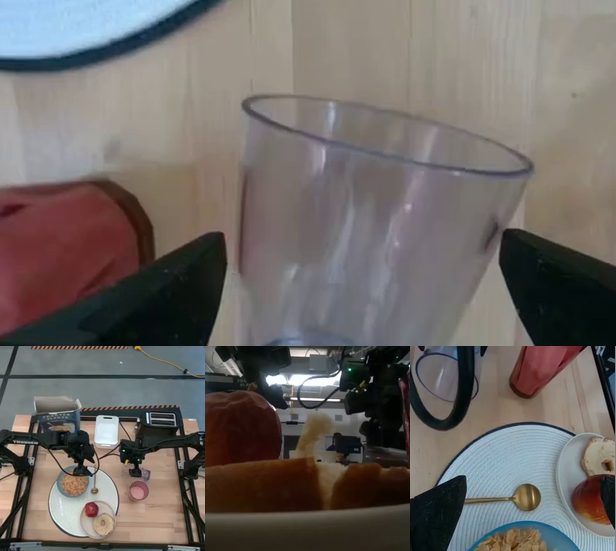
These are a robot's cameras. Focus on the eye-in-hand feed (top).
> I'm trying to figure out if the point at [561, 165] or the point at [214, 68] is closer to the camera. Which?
point at [561, 165]
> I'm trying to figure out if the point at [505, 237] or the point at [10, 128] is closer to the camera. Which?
point at [505, 237]
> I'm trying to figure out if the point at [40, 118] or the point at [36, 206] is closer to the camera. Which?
point at [36, 206]
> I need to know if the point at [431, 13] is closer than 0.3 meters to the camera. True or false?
True
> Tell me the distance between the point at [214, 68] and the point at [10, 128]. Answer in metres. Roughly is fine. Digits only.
0.12
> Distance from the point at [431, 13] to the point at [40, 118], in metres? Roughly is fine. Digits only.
0.19
